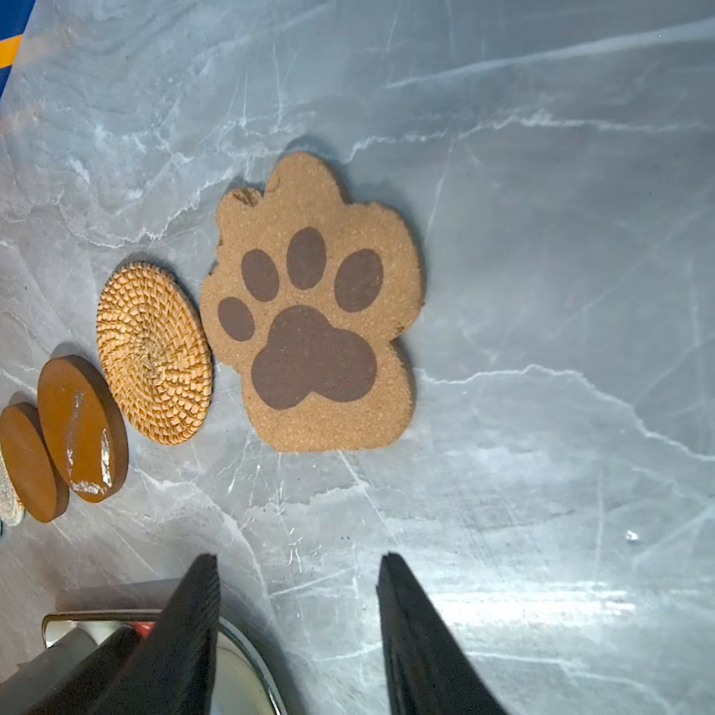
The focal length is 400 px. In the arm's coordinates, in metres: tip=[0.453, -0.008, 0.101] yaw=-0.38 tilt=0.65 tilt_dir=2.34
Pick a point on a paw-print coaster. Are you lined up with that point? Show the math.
Paw-print coaster: pixel (313, 291)
Where the gripper would land if lowered vertically: (421, 436)
Gap right in the picture ≈ -0.048 m
Gap up in the picture ≈ 0.054 m
Picture right, in the arm's axes = (cos(yaw), sin(yaw)) = (cos(-0.38), sin(-0.38)) = (0.929, -0.371)
Picture up, in the arm's axes = (-sin(yaw), cos(yaw)) = (0.371, 0.929)
Move = gap right × picture right + gap up × picture up = -0.048 × (0.929, -0.371) + 0.054 × (0.371, 0.929) = (-0.025, 0.068) m
New position = tip + move = (0.453, -0.008) + (-0.025, 0.068) = (0.428, 0.060) m
Length of the move = √((-0.025)² + 0.068²) = 0.072 m
Lined up (within 0.02 m)? 0.072 ≥ 0.02, so no
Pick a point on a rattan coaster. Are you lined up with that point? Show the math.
Rattan coaster: pixel (149, 333)
Where the gripper would land if lowered vertically: (421, 436)
Gap right in the picture ≈ -0.166 m
Gap up in the picture ≈ 0.024 m
Picture right, in the arm's axes = (cos(yaw), sin(yaw)) = (cos(-0.38), sin(-0.38)) = (0.929, -0.371)
Picture up, in the arm's axes = (-sin(yaw), cos(yaw)) = (0.371, 0.929)
Move = gap right × picture right + gap up × picture up = -0.166 × (0.929, -0.371) + 0.024 × (0.371, 0.929) = (-0.145, 0.084) m
New position = tip + move = (0.453, -0.008) + (-0.145, 0.084) = (0.308, 0.076) m
Length of the move = √((-0.145)² + 0.084²) = 0.168 m
Lined up (within 0.02 m)? 0.168 ≥ 0.02, so no
